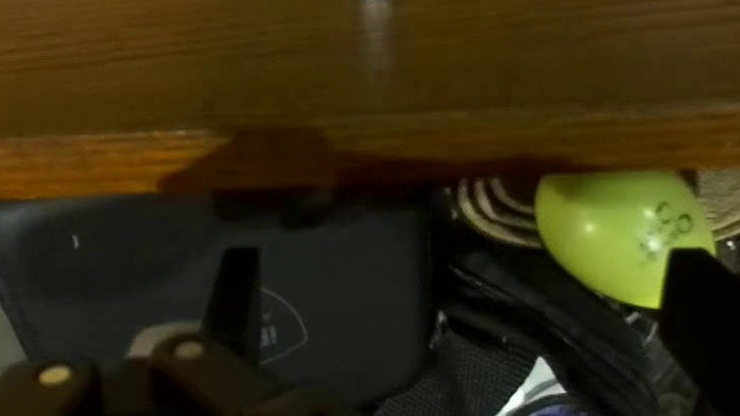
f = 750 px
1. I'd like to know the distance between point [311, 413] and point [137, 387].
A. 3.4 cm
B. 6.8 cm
A. 3.4 cm
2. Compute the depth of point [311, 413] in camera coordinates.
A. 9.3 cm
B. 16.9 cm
A. 9.3 cm
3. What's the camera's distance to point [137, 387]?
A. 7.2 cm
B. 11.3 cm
B. 11.3 cm
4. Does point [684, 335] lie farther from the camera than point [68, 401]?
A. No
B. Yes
B. Yes
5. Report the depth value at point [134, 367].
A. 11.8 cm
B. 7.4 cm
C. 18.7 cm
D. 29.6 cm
A. 11.8 cm
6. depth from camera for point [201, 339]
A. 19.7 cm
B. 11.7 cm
B. 11.7 cm
